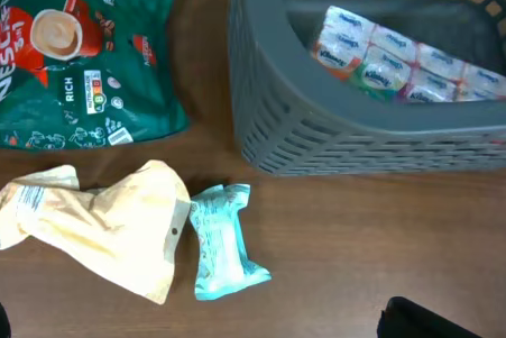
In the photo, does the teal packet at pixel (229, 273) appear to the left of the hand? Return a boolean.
false
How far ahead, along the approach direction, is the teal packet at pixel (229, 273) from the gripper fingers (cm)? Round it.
around 23 centimeters
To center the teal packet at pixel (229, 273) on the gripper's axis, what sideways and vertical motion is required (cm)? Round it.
right 2 centimeters / down 17 centimeters
